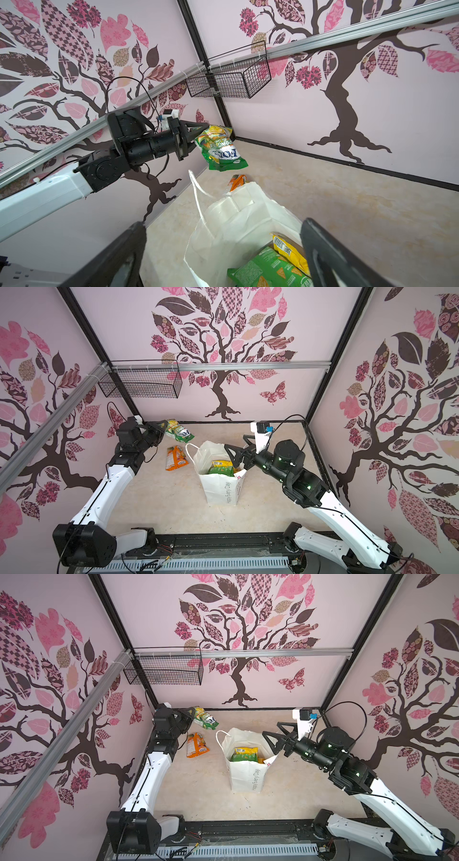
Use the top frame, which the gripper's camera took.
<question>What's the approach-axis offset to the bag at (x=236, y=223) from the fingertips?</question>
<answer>181 millimetres more.</answer>
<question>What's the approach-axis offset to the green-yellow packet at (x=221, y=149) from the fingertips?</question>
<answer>287 millimetres more.</answer>
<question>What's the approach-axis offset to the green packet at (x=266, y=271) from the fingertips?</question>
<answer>119 millimetres more.</answer>
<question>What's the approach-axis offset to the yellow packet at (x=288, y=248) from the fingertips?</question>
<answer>156 millimetres more.</answer>
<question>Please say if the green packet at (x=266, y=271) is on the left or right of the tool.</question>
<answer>Should be right.</answer>
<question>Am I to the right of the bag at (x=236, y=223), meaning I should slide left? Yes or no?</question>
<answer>No.</answer>
